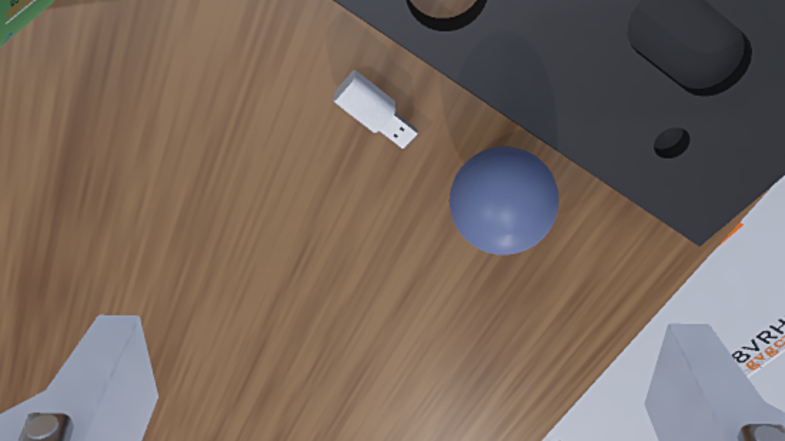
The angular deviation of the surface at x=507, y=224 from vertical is 81 degrees.
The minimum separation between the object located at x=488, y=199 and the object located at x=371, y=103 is 20 millimetres.
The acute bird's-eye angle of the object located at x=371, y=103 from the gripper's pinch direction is 40 degrees.
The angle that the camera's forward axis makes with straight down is 35 degrees.
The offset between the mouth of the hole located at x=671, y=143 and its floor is 7 millimetres.
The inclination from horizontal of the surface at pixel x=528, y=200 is 37 degrees.
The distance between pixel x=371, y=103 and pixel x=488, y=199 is 53 millimetres.
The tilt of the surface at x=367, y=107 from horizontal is 1 degree.
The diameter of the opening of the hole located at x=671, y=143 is 13 millimetres.
